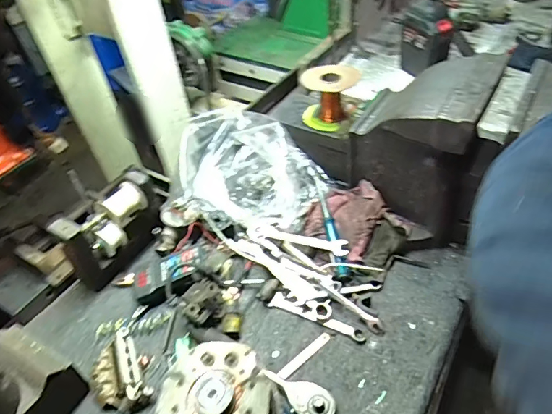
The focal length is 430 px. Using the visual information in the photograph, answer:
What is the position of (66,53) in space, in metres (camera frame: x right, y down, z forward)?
(-0.486, -0.359, 1.035)

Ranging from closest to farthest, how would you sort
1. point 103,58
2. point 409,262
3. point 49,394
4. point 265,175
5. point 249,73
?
point 49,394, point 409,262, point 265,175, point 103,58, point 249,73

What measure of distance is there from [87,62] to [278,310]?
31.75 inches

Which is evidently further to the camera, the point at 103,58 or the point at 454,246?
the point at 103,58

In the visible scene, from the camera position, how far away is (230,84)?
5.018ft

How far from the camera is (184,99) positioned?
100.9cm

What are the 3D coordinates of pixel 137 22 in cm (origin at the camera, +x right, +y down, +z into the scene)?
(-26.1, -35.0, 83.2)

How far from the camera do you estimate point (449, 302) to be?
2.121 feet

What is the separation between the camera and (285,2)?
1.450 metres

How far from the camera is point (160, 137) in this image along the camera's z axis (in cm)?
98.8

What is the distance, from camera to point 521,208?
0.766 feet

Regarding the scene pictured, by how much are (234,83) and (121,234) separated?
947 mm

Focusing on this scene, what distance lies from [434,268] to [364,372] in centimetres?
21.4

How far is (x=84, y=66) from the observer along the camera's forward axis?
107.9 cm

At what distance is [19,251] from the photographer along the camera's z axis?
0.935 metres

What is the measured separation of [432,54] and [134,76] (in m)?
0.687

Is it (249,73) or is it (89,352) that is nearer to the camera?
(89,352)

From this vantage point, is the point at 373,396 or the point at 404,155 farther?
the point at 404,155

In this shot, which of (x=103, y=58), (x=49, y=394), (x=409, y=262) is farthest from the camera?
(x=103, y=58)

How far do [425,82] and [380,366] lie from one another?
1.362ft

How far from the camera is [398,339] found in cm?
61.9

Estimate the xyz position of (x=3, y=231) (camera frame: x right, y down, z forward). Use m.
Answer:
(-0.747, 0.068, 1.231)

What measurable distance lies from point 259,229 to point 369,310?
23.7 cm
